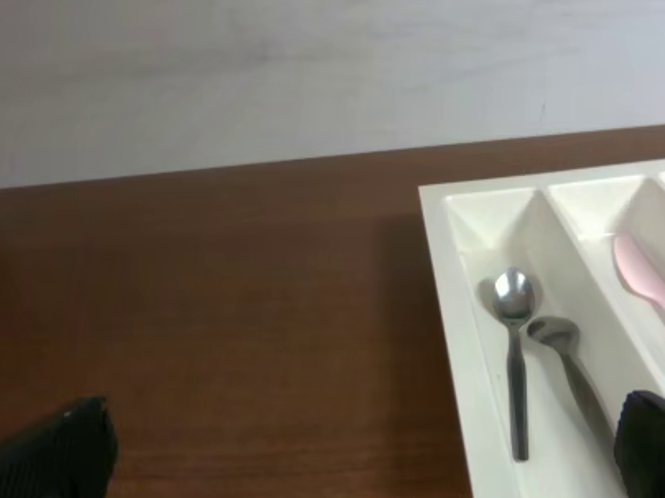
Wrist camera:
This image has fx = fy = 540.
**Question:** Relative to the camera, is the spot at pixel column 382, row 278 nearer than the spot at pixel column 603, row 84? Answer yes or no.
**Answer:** Yes

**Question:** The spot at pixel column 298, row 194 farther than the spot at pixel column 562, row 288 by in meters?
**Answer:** About 0.22 meters

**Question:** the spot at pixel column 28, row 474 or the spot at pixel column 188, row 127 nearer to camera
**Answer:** The spot at pixel column 28, row 474

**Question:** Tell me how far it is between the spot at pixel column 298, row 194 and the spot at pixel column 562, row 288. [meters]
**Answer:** About 0.30 meters

